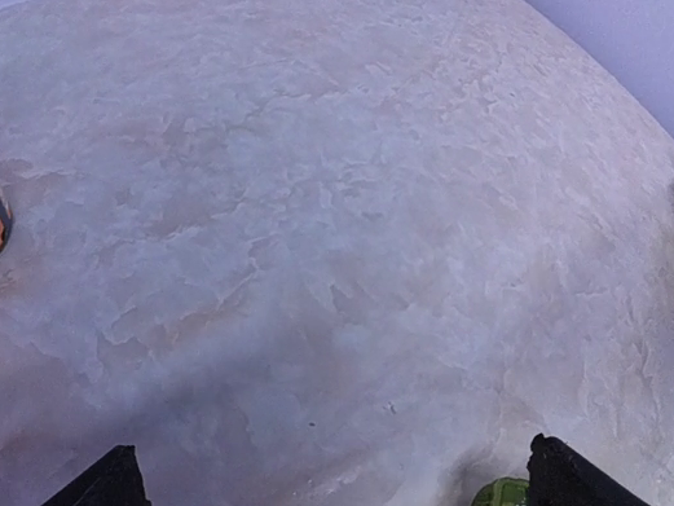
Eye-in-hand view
sensor-to-pixel (190, 487) distance (cm) = 15
pixel (44, 99) z distance from camera (cm) = 23
proximity winner pixel (644, 105) vs pixel (127, 212) = pixel (127, 212)
pixel (163, 113) depth estimate (cm) = 25
pixel (461, 102) range from camera (cm) = 34
